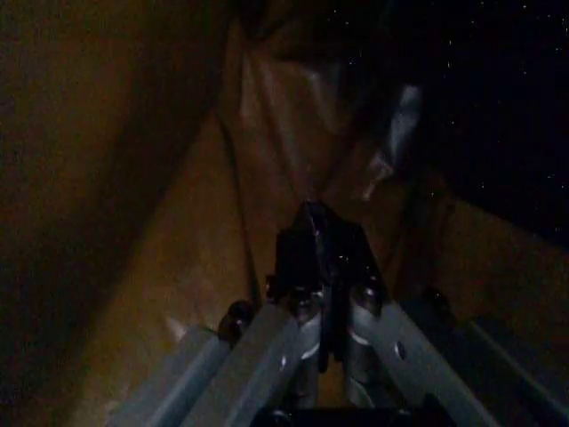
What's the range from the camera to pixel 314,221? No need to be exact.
Depth: 12 cm.
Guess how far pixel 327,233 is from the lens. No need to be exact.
Close to 12 cm.
